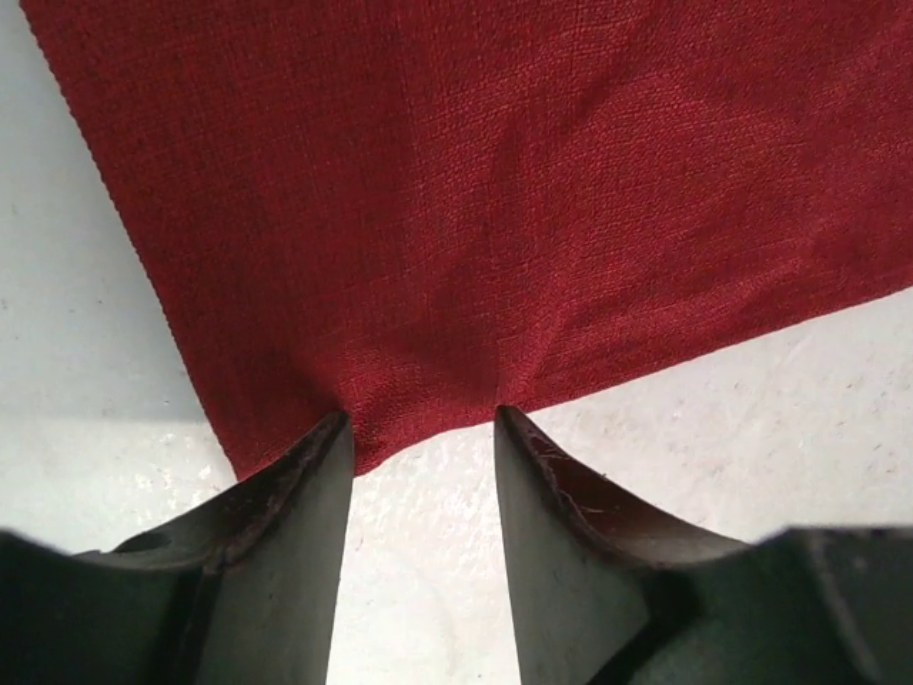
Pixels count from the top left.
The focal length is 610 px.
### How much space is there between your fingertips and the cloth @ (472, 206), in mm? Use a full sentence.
The distance from the fingertips to the cloth @ (472, 206) is 53 millimetres.

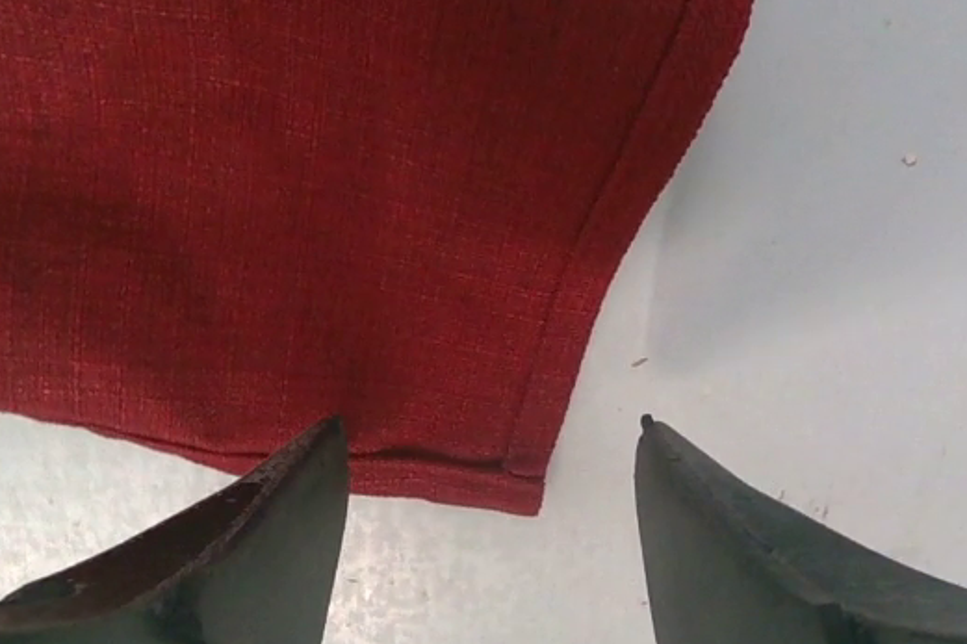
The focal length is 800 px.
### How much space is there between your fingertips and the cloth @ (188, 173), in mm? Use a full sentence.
The distance from the fingertips to the cloth @ (188, 173) is 69 millimetres.

